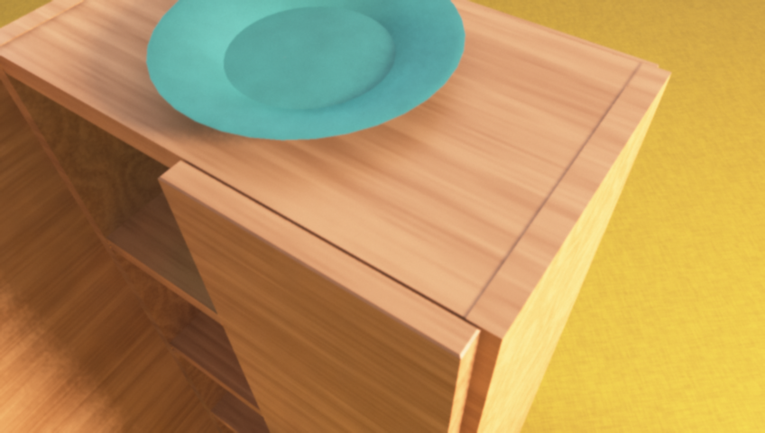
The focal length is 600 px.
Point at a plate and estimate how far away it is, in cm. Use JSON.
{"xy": [302, 62], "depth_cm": 31.6}
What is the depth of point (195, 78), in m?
0.297
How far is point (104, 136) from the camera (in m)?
0.424
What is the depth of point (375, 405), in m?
0.299
